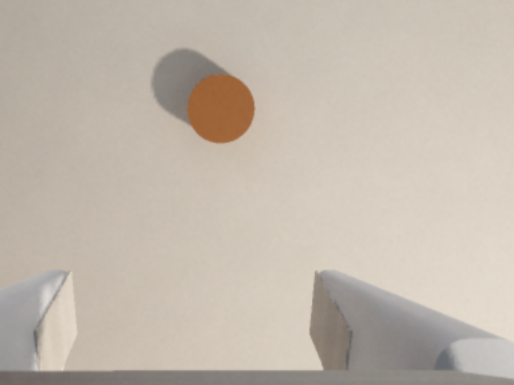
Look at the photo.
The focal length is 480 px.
Is the fingertip distance to the cylinder at [221, 108] shorter than 10cm? (Y/N)
=> N.
Advance the TCP 24cm along its approach direction: would it remain short of the spot at [37, 144]? (Y/N)
=> Y.
Give the two-axis move, ignoring depth, that centers the gripper on the spot at [427, 104]. Reply in plain English.
=> Needs 18.6cm right and 1.9cm up to point at the spot at [427, 104].
Find the distance between the spot at [427, 104] and the camera. Reply in plain English.
=> Its depth is about 38.5cm.
Tell me how far the end effector's fingertips are from the spot at [226, 179]. Reply in plain English.
=> 30.0cm in a straight line.
Estimate the left/right move needed to align the gripper with the spot at [37, 144]. Reply in plain English.
=> Roughly 13.0cm left for the spot at [37, 144].
